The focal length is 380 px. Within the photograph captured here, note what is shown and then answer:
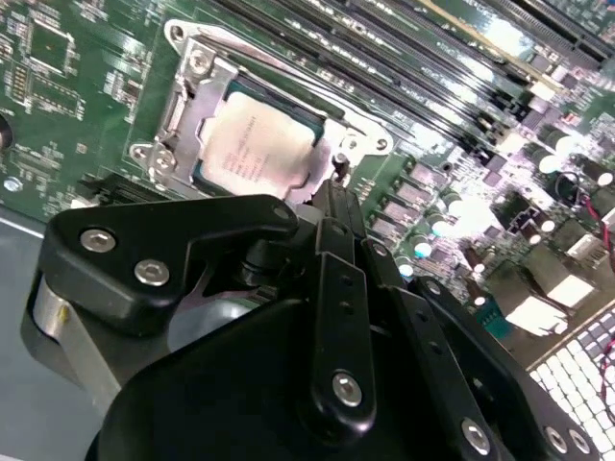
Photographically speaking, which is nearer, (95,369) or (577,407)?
(95,369)

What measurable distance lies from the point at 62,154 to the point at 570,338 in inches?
9.83

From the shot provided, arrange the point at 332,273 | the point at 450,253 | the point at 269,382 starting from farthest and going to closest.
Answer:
1. the point at 450,253
2. the point at 332,273
3. the point at 269,382

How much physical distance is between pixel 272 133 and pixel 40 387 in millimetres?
229

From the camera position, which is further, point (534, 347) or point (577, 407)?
point (534, 347)

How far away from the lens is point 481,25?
0.460 ft

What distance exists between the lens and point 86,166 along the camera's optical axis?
0.179m

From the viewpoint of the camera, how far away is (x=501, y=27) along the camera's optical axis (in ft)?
0.459

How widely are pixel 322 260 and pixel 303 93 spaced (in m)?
0.087

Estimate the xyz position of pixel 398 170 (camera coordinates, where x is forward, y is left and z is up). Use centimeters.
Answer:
(17.3, -4.2, 2.6)

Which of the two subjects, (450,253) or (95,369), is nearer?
(95,369)

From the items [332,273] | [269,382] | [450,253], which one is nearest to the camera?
[269,382]

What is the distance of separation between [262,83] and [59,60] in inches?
3.35

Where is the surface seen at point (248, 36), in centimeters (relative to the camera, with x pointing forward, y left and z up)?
(14.5, 2.2, 7.4)

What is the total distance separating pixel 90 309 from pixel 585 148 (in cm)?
19.3

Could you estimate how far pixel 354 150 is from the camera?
0.535ft

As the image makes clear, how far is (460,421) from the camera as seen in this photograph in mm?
66

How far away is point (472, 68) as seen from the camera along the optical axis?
147 mm

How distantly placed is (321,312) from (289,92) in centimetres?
10.6

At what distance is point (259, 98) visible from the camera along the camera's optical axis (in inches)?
6.04

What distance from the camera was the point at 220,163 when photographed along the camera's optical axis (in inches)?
6.56

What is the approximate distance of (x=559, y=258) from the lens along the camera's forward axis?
0.175 m

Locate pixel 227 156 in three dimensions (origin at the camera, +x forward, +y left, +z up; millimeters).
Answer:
(165, 34, 31)
